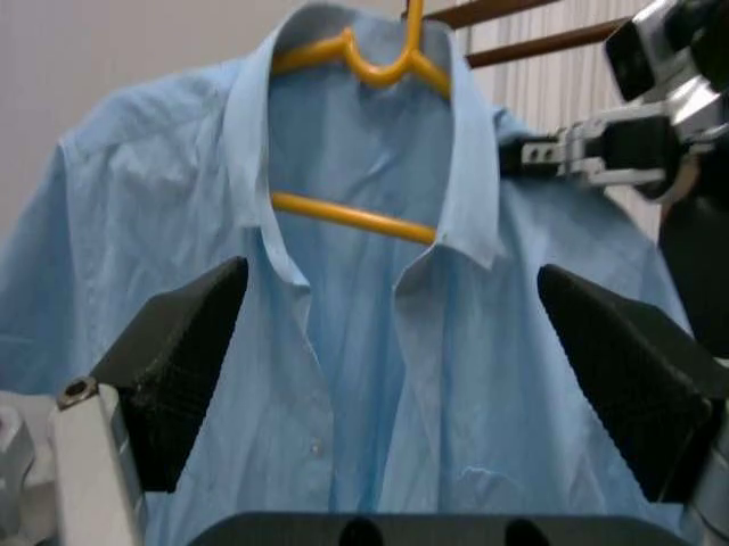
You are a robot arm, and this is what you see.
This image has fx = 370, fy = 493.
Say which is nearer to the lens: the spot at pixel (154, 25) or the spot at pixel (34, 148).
spot at pixel (34, 148)

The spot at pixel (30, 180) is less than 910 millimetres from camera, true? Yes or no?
yes

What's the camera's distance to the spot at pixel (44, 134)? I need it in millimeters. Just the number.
482

